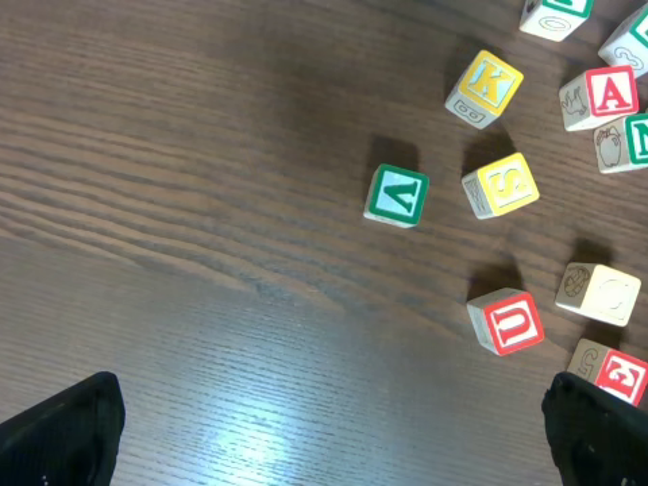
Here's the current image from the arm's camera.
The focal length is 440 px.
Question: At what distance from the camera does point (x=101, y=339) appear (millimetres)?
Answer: 284

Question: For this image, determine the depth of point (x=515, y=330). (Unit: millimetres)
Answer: 255

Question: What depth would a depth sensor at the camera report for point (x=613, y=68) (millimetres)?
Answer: 258

